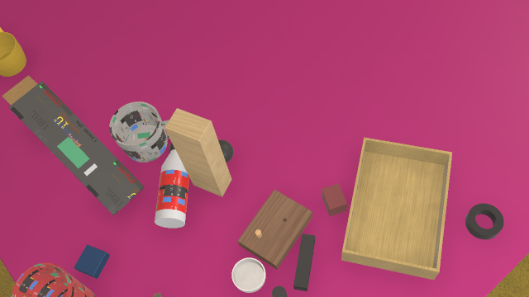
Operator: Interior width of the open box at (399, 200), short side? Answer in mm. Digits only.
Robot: 137
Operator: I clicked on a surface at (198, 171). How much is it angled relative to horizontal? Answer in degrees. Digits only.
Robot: 90
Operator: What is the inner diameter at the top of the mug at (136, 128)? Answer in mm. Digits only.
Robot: 82
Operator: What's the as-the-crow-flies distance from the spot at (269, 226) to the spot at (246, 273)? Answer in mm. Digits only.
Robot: 83
